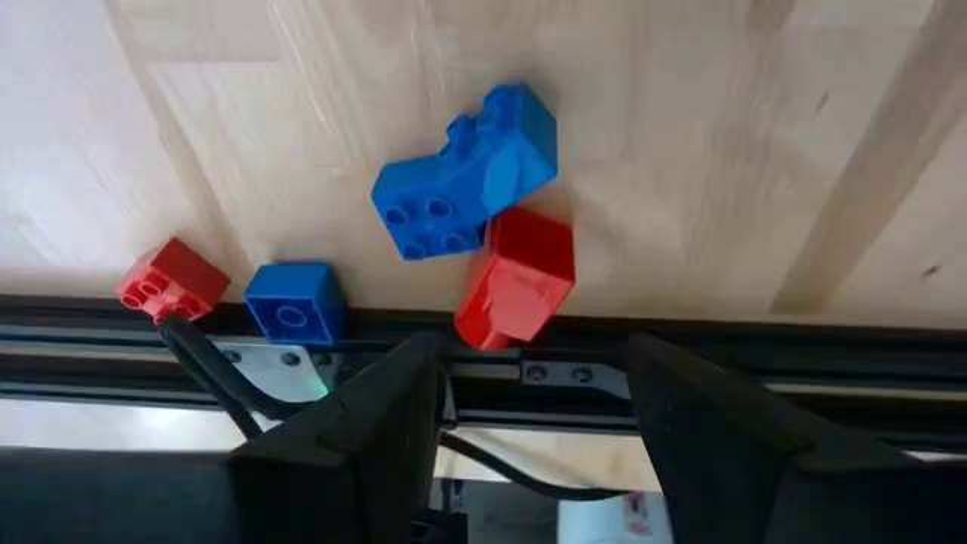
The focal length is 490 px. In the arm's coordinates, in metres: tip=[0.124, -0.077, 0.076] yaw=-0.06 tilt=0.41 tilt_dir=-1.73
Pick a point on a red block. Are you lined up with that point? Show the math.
Red block: pixel (522, 269)
Spot straight below the gripper: (527, 159)
Error right in the image ≈ -0.001 m
Error up in the image ≈ -0.026 m
Image right, in the arm's axes = (cos(yaw), sin(yaw)) = (cos(-0.06), sin(-0.06)) = (0.998, -0.060)
Image up, in the arm's axes = (-sin(yaw), cos(yaw)) = (0.060, 0.998)
Move = error right × image right + error up × image up = -0.001 × (0.998, -0.060) + (-0.026) × (0.060, 0.998) = (-0.003, -0.026) m
Target = tip + move = (0.124, -0.077) + (-0.003, -0.026) = (0.121, -0.103) m
Distance to move = √((-0.003)² + (-0.026)²) = 0.026 m
Lined up (within 0.02 m)? 0.026 ≥ 0.02, so no
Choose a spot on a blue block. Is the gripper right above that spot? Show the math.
Blue block: pixel (293, 293)
Spot straight below the gripper: (527, 159)
Error right in the image ≈ -0.095 m
Error up in the image ≈ -0.056 m
Image right, in the arm's axes = (cos(yaw), sin(yaw)) = (cos(-0.06), sin(-0.06)) = (0.998, -0.060)
Image up, in the arm's axes = (-sin(yaw), cos(yaw)) = (0.060, 0.998)
Move = error right × image right + error up × image up = -0.095 × (0.998, -0.060) + (-0.056) × (0.060, 0.998) = (-0.098, -0.050) m
Target = tip + move = (0.124, -0.077) + (-0.098, -0.050) = (0.026, -0.127) m
Distance to move = √((-0.098)² + (-0.050)²) = 0.110 m
Lined up (within 0.02 m)? 0.110 ≥ 0.02, so no
